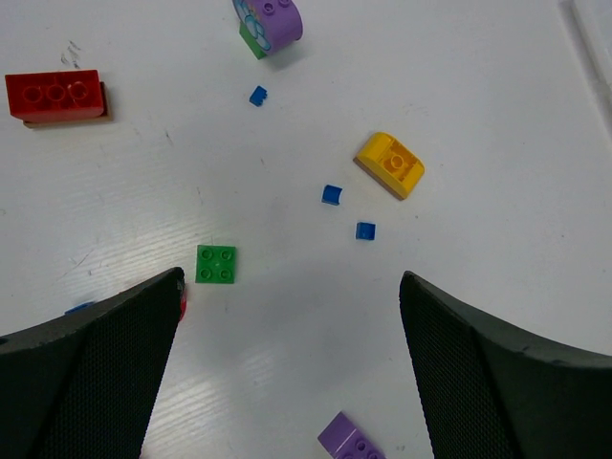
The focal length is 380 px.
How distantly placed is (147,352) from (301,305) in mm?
234

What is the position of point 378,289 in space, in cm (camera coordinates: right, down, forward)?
(7.1, 5.6, 36.3)

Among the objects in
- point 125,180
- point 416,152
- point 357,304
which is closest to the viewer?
point 125,180

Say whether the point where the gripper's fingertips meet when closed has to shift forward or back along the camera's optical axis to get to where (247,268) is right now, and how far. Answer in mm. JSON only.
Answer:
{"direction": "forward", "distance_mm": 187}

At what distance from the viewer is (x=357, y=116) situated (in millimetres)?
375

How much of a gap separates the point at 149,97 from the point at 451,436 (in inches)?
13.40

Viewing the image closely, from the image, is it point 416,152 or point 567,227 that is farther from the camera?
point 567,227

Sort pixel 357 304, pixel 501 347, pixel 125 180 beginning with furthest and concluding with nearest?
pixel 357 304, pixel 125 180, pixel 501 347

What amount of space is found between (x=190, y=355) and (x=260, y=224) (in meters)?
0.13

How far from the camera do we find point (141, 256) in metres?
0.32

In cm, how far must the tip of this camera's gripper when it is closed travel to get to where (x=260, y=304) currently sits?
19.5

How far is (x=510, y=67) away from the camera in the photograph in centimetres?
42.5

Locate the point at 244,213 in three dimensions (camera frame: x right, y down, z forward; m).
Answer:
(-0.055, -0.016, 0.340)

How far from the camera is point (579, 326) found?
0.41 meters

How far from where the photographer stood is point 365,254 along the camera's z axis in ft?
1.19

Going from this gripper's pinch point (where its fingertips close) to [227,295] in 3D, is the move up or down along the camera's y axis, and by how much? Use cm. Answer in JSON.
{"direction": "down", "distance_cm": 3.9}

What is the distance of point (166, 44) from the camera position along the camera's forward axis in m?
0.34

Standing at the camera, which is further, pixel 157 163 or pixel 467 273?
pixel 467 273

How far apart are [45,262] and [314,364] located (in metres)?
0.24

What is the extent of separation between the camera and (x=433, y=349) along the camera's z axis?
110 mm

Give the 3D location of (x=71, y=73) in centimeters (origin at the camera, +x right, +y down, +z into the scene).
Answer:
(-18.2, -12.4, 28.8)

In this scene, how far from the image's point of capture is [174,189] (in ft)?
1.07

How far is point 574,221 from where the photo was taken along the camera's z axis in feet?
1.39

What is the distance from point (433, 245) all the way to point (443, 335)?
0.967ft

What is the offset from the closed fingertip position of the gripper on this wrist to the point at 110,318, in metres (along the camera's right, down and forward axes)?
(-0.044, 0.005, -0.054)

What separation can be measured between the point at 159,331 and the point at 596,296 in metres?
0.48
